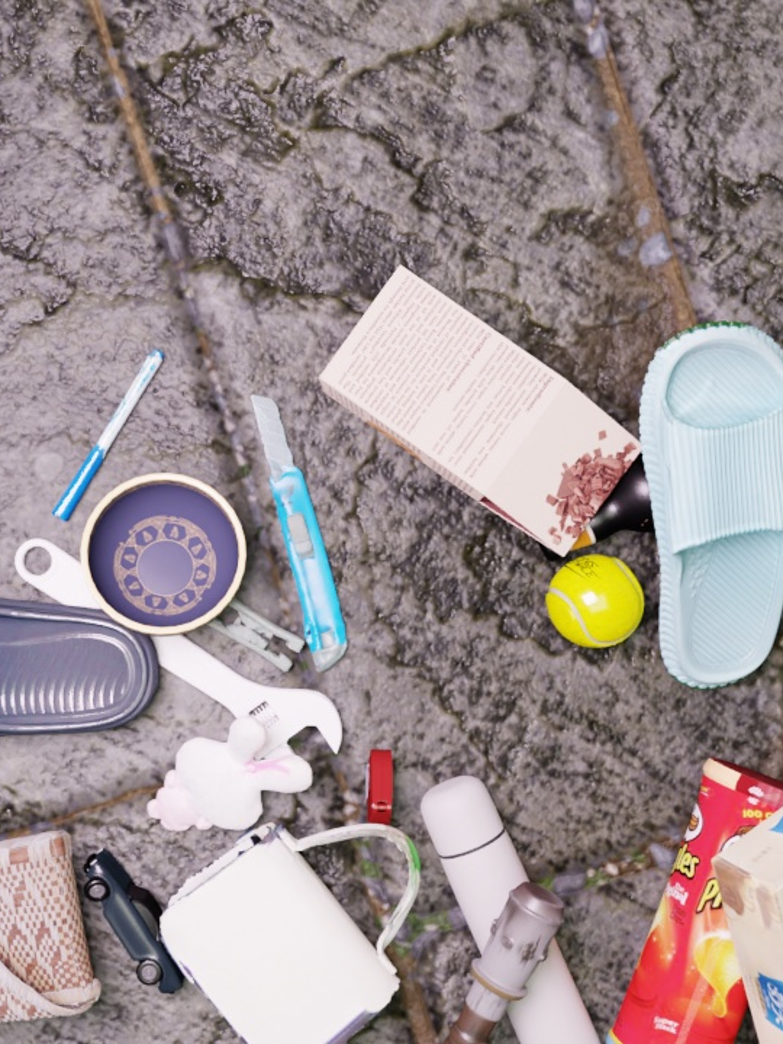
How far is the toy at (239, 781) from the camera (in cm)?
94.4
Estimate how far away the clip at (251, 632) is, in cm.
96.0
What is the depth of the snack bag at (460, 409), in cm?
92.6
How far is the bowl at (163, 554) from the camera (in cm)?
93.6
